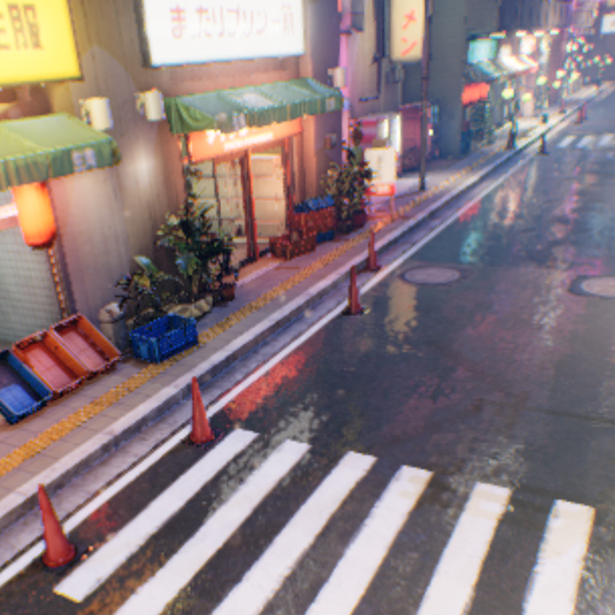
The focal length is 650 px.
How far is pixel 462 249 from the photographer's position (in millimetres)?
15359

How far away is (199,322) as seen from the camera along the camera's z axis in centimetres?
1125

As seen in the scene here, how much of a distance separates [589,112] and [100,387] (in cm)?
3990

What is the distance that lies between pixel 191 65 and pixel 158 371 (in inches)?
219

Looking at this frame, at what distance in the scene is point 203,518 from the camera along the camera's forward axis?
6344 mm

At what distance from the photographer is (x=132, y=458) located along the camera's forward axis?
748 cm

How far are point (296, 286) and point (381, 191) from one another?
251 inches

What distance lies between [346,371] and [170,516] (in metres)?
3.91

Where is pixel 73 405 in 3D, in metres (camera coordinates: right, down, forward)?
(-3.21, 1.36, 8.44)

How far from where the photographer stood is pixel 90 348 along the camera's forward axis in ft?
31.4

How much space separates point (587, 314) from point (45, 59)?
9050 millimetres

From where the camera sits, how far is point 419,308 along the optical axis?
11.9 metres

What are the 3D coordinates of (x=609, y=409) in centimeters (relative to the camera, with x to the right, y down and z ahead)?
(361, 130, 815)

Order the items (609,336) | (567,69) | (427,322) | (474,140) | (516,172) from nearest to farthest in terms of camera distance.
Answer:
(609,336)
(427,322)
(516,172)
(474,140)
(567,69)

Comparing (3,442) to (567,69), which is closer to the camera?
(3,442)

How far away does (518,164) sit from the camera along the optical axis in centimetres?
2586

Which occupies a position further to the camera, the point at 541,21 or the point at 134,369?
the point at 541,21

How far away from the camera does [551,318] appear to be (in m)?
11.1

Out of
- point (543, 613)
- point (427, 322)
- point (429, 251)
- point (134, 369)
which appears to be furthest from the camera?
point (429, 251)

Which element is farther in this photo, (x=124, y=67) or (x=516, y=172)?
(x=516, y=172)

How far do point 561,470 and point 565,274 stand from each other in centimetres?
703

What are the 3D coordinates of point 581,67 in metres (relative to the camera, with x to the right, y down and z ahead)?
(20.74, -17.93, 55.44)

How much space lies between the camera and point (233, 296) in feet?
40.3
